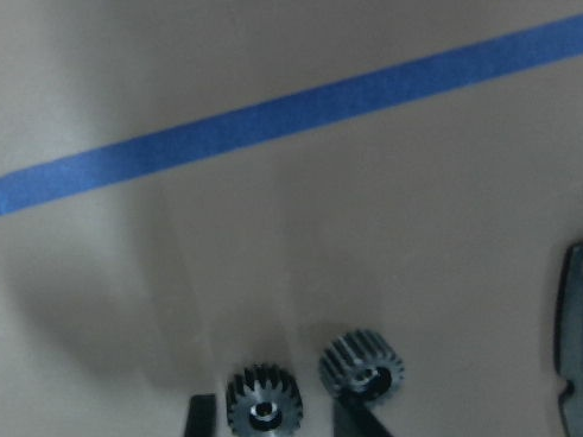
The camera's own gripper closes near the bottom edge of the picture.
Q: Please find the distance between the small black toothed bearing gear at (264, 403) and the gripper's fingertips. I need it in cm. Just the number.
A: 1.0
